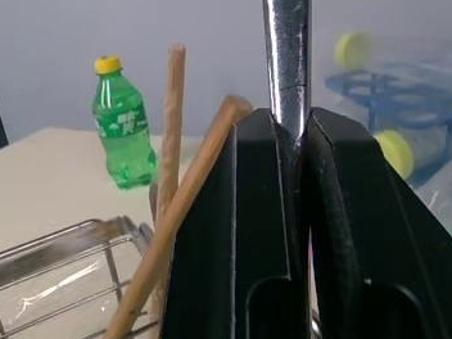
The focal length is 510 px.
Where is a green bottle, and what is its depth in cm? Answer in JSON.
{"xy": [118, 108], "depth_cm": 59.9}
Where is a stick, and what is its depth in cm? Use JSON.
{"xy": [152, 269], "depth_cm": 18.2}
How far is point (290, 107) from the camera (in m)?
0.094
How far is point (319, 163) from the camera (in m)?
0.076
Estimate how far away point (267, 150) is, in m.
0.074
